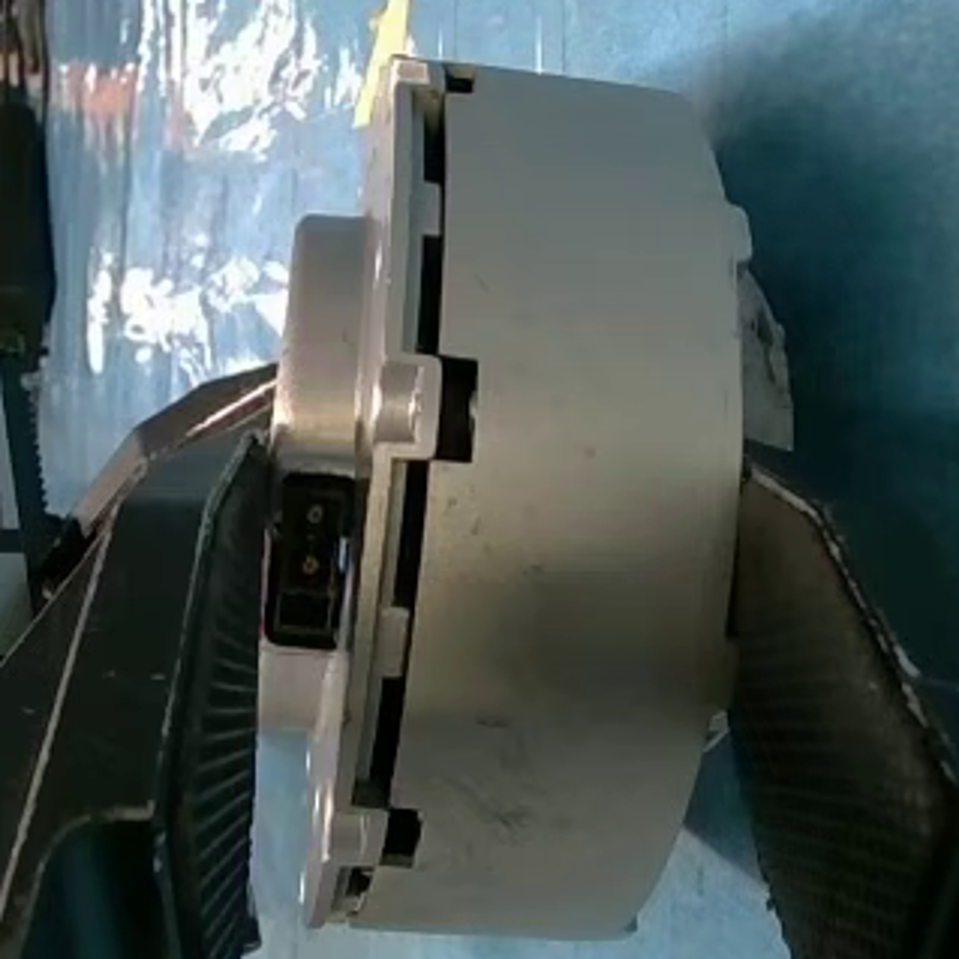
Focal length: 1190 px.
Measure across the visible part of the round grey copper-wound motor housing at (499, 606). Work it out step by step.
Actual size ≈ 8.0 cm
Edges: (485, 930), (524, 75)
Apparent size = √((524 − 485)² + (930 − 75)²) = 856 px
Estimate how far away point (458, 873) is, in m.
0.101
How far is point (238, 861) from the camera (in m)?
0.081
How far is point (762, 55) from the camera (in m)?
0.132
